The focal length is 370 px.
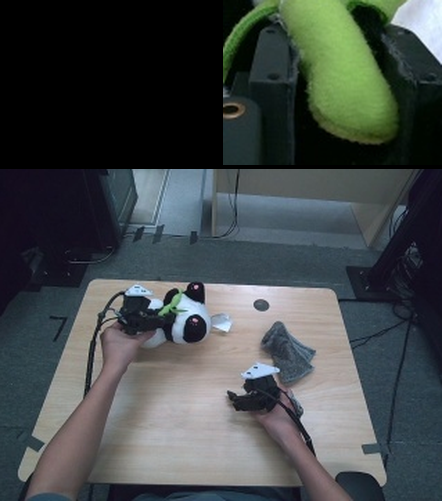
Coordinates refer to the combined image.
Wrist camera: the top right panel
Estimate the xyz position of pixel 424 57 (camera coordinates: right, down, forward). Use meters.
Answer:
(0.021, -0.006, 0.088)

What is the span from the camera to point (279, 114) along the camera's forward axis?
77mm

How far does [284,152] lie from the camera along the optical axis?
7.9 cm

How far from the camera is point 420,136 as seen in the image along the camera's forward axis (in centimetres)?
8.1

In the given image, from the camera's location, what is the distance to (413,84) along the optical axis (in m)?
0.08

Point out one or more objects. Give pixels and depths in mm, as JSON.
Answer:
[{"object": "green felt bamboo stalk", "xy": [320, 33], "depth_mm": 88}]

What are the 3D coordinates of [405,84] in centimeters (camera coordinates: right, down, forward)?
(1.5, 0.0, 8.2)

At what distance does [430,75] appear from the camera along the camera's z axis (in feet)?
0.26

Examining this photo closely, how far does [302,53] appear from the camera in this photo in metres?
0.09

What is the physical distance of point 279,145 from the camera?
0.258 ft

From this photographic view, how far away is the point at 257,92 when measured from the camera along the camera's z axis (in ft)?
0.25
